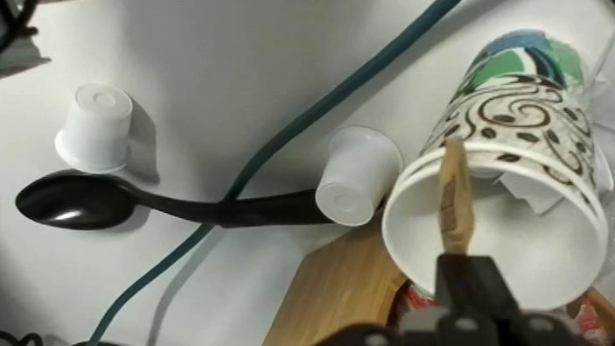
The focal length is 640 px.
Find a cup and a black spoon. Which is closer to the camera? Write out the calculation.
Cup: at (364, 156), depth: about 37.6 cm
Black spoon: at (73, 200), depth: about 48.6 cm
Depths: 37.6 < 48.6
Closer to the camera: cup
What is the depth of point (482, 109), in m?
0.257
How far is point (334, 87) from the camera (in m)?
0.368
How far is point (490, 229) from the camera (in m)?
0.305
